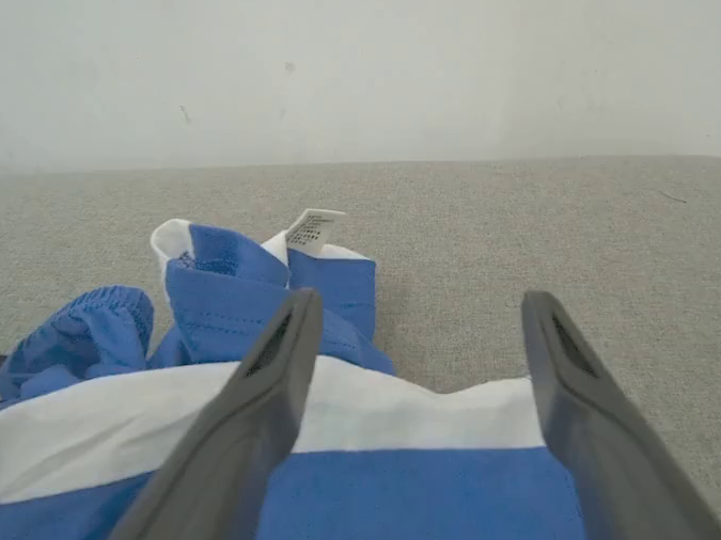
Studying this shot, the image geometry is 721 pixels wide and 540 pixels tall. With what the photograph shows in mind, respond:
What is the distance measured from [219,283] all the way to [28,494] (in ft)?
0.265

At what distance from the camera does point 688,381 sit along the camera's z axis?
0.234m

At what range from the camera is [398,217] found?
14.28 inches

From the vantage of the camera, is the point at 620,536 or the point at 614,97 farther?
the point at 614,97

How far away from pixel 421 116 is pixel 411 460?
422 mm

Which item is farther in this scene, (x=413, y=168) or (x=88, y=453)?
(x=413, y=168)

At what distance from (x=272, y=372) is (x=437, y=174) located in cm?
35.6

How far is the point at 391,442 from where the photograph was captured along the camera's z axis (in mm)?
193

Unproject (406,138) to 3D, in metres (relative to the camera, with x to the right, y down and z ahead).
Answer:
(0.049, -0.143, 0.562)

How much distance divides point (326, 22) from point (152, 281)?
12.10 inches

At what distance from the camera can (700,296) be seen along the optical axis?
27.7cm

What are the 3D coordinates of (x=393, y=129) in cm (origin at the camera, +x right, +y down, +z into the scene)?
(3.5, -15.0, 55.8)

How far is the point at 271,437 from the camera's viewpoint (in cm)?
8.4

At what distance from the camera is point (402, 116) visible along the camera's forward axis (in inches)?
21.55

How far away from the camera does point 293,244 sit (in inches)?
9.53

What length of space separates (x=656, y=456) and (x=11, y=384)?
0.713 feet

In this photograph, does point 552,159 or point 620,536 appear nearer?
point 620,536

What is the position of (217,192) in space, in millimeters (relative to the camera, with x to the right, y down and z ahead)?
(-110, -61, 422)

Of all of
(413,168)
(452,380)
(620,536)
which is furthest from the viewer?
(413,168)

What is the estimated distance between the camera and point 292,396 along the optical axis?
88mm

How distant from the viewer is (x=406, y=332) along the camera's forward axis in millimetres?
272

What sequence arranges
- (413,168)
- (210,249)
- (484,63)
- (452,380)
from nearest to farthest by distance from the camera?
(210,249) < (452,380) < (413,168) < (484,63)

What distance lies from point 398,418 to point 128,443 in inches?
3.40
